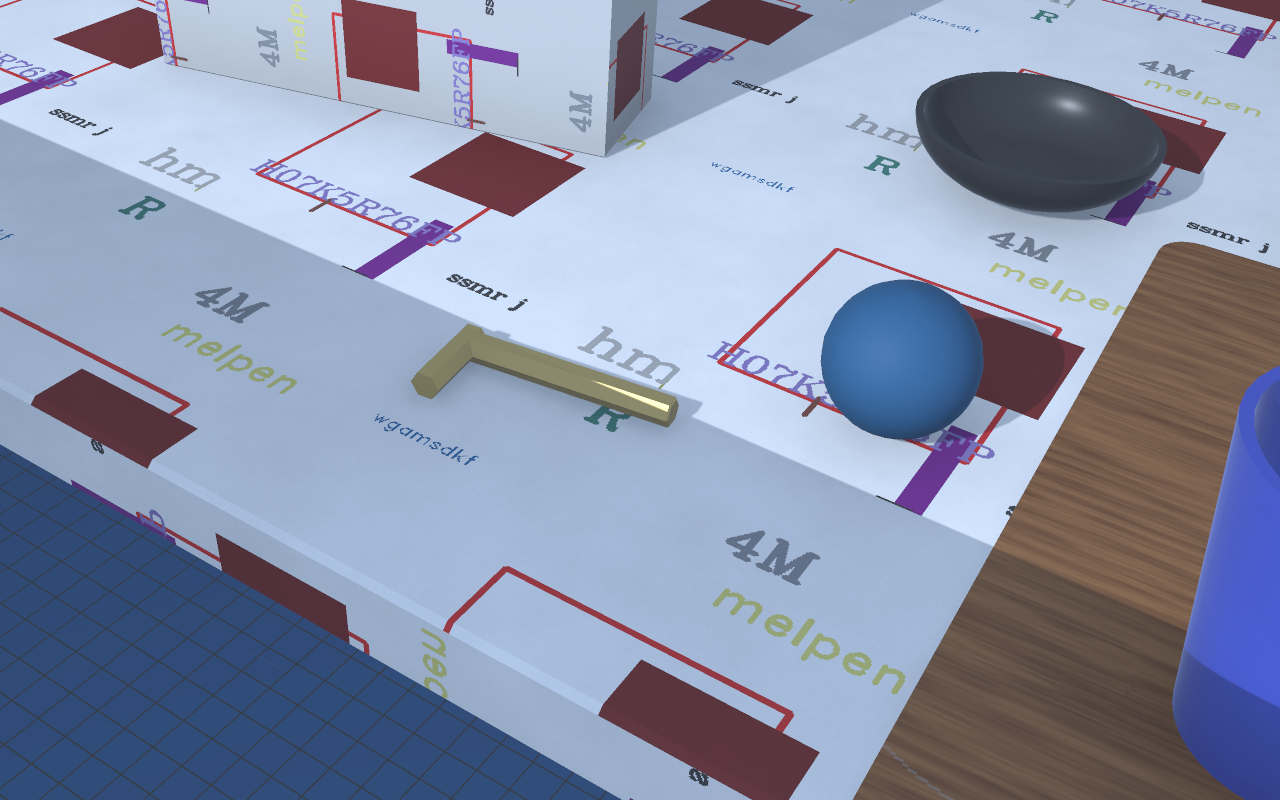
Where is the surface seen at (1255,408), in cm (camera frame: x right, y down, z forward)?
(12.7, 0.2, 28.0)

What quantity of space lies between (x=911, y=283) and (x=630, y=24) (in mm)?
190

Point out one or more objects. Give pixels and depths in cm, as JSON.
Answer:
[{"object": "hex key", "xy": [543, 375], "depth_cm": 40.4}, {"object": "bowl", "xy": [1038, 140], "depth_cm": 54.8}]

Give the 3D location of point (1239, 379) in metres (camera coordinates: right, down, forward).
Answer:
(0.190, -0.007, 0.432)

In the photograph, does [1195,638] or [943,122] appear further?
[943,122]

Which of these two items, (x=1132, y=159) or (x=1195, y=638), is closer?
(x=1195, y=638)

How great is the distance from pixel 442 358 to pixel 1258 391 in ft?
0.728

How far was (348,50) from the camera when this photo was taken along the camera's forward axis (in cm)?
53.4

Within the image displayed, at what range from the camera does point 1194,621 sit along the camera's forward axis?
30.5cm

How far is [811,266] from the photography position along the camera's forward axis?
0.471m

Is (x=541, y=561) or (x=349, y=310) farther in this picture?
(x=349, y=310)

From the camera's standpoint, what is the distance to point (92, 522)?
1.211m

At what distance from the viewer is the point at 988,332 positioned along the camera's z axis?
44.5 cm

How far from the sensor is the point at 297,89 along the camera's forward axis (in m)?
0.553

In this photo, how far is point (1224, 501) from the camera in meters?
0.283

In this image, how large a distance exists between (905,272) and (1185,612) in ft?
0.542

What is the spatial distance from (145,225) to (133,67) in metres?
0.130

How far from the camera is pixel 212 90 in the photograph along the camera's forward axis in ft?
1.808
